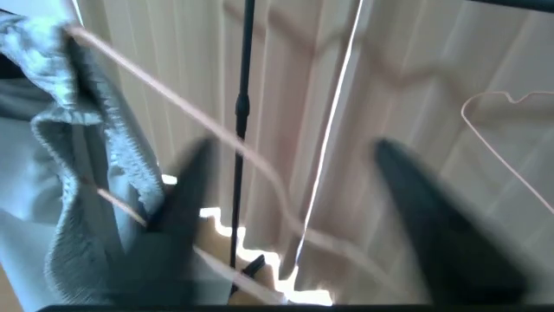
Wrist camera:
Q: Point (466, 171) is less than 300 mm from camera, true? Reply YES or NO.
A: NO.
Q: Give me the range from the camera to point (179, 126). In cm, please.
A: 111.1 cm.
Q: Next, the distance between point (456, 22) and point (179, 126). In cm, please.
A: 95.6 cm.
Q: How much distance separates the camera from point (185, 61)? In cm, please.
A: 88.2 cm.
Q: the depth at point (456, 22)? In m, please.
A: 0.453 m.
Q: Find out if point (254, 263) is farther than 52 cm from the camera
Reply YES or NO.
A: YES.
